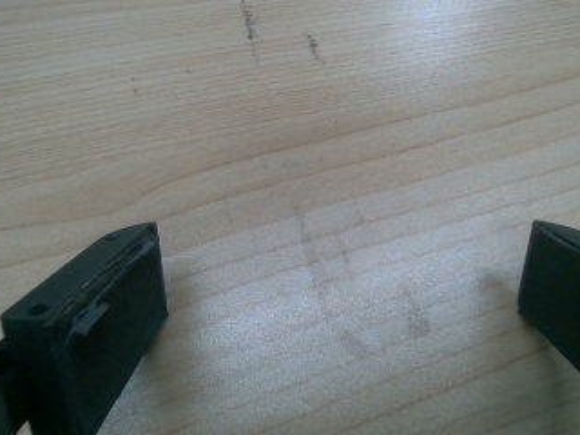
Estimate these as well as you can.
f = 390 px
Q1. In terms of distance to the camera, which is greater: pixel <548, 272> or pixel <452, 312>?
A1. Pixel <452, 312>.

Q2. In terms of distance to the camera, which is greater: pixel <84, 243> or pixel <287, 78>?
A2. Pixel <287, 78>.

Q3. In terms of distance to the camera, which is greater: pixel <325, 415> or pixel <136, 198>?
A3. Pixel <136, 198>.

